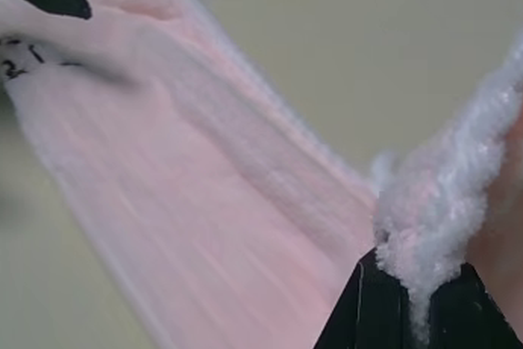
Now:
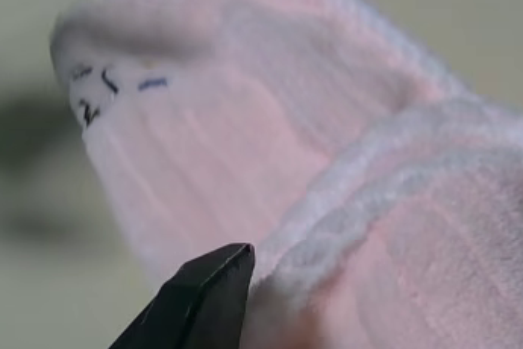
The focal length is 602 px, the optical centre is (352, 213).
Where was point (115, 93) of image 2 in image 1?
[41, 62]
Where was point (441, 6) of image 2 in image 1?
[290, 69]
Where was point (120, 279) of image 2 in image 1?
[19, 187]
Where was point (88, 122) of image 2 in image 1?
[11, 76]
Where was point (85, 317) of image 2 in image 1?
out of view
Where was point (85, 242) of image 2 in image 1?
out of view
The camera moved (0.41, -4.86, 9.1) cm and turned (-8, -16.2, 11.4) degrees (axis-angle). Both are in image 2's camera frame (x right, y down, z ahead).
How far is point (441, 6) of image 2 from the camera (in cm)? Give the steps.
In image 1: (290, 69)
Lens distortion: small
Without the rotation = (290, 69) rotated by (8, 16.2, -11.4) degrees = (424, -26)
Shift in y = -26 - 6 = -32 px
Pixels from centre = -26 - 213 = -239 px
Depth = (focal length * move down - pixels from centre * move ahead) / shift = (602 * (-4.86) - (-239) * 9.1) / (-32) = (-2925.72 - (-2174.9)) / (-32) = -750.82 / (-32) = 23.5 cm
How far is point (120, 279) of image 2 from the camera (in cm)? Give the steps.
In image 1: (19, 187)
Lens distortion: small
Without the rotation = (19, 187) rotated by (8, 16.2, -11.4) degrees = (207, 153)
Shift in y = 153 - 279 = -126 px
Pixels from centre = 153 - 213 = -60 px
Depth = (focal length * move down - pixels from centre * move ahead) / shift = (602 * (-4.86) - (-60) * 9.1) / (-126) = (-2925.72 - (-546)) / (-126) = -2379.72 / (-126) = 18.9 cm
